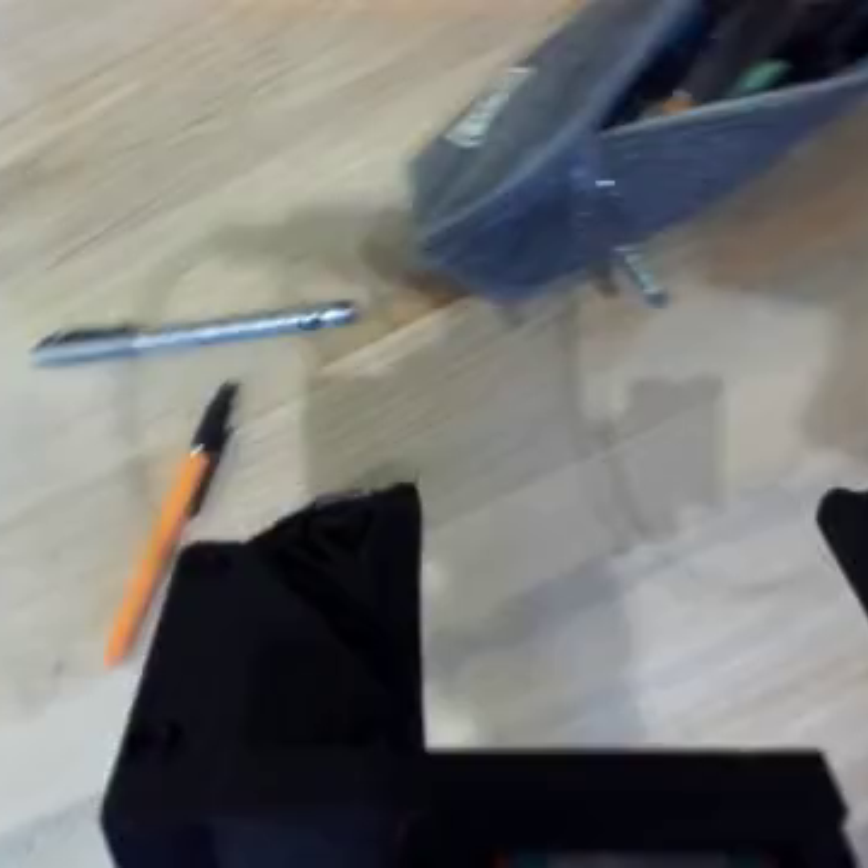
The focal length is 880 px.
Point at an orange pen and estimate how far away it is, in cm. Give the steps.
Position in the image: (182, 505)
Endpoints: (112, 664), (235, 383)
Apparent size = √((235 - 112)² + (664 - 383)²) = 307 px
Physical size ≈ 14.3 cm
Distance from the camera = focal length × physical size / apparent size = 880 × 14.3 / 307 = 41.0 cm
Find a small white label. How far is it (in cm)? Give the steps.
Position in the image: (466, 133)
Endpoints: (458, 145), (527, 68)
Apparent size = √((527 - 458)² + (145 - 68)²) = 103 px
Physical size ≈ 4.1 cm
Distance from the camera = focal length × physical size / apparent size = 880 × 4.1 / 103 = 35.0 cm
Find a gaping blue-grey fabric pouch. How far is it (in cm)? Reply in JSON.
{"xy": [546, 182], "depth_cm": 31.0}
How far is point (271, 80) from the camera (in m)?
0.384
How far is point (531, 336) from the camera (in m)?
0.403
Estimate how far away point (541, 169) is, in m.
0.305
